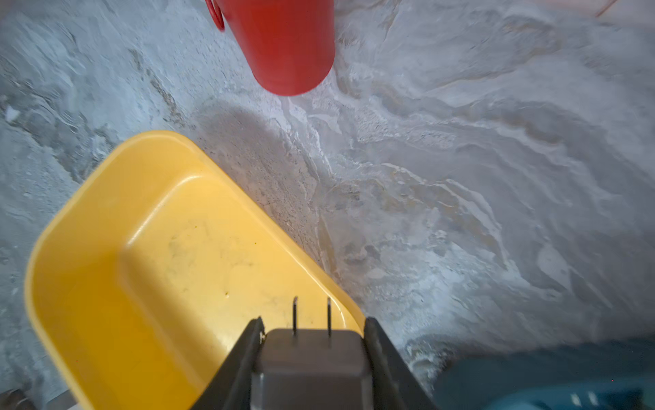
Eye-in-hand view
Along the viewing direction, how far away is the surface at [255, 286]? Report lengths in inches. Round it. Answer in a sentence.

That's 8in.

What's the camera's distance to the surface at [559, 221]? Report lengths in inches. Round it. Tell me briefly.

About 8in.

How far from the camera would you say the surface at [349, 95] is? Report lengths in inches. Round it. Tell me briefly.

9in or so.

depth of the surface at [375, 389]
Report lengths in inches. Round it. Tell me briefly.

Somewhere near 3in.

The surface at [255, 286] is how far from the surface at [321, 230]? Report lengths in inches. Round it. Tell me briefly.

Around 3in, point to point.

How much greater is the camera distance to the surface at [84, 36] than to the surface at [321, 230]? Report lengths in inches. Round it. Tell me briefly.

3in more distance.

How far is the surface at [495, 79] from me, looking through this camera? Report lengths in inches. Round it. Tell me briefly.

Roughly 9in from the viewpoint.

Can you estimate how far the surface at [559, 221] is from the surface at [495, 79]? Report lengths in inches. Round it. Tell me briefly.

Somewhere around 5in.

